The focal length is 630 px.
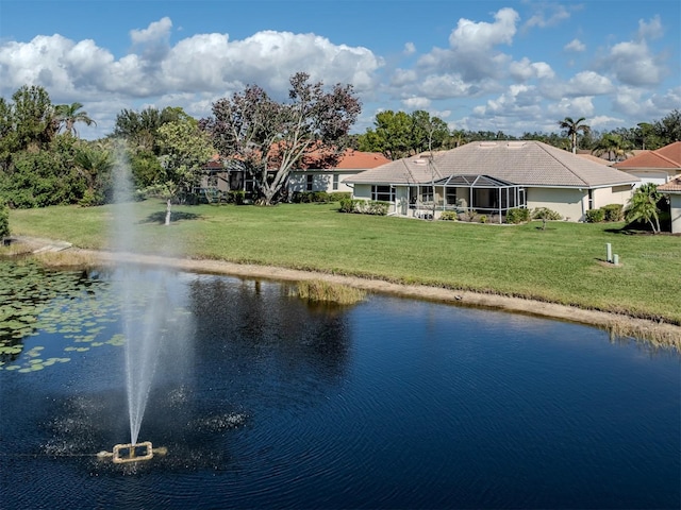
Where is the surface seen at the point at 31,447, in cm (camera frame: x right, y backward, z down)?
(-583, -1187, 364)

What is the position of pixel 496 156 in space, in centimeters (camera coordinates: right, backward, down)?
(1160, -4681, -732)

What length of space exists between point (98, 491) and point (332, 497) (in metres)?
3.90

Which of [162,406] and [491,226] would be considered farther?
[491,226]

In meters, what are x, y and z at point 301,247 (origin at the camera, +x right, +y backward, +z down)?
(-1.97, -31.84, -0.40)

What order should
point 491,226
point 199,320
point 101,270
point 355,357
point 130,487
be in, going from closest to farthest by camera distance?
point 130,487 < point 355,357 < point 199,320 < point 101,270 < point 491,226

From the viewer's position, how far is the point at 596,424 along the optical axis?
1280cm

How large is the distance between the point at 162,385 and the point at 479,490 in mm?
8054

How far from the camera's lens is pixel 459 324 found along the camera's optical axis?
20.0 meters

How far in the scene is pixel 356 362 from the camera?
16594mm

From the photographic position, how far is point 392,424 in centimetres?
1291

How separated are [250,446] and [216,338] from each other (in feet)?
23.0

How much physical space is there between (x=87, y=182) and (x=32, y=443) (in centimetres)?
4612

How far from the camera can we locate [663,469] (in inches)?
439

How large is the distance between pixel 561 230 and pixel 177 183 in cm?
2316

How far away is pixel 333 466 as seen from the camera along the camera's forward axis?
11.2 meters

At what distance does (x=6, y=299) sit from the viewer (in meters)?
22.7

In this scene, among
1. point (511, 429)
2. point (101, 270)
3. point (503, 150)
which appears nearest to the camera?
point (511, 429)

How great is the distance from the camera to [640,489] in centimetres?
1053

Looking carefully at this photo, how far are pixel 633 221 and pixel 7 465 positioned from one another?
3461cm

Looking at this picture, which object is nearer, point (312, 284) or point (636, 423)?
point (636, 423)

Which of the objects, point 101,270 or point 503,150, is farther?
point 503,150

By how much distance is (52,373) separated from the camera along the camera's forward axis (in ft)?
51.1
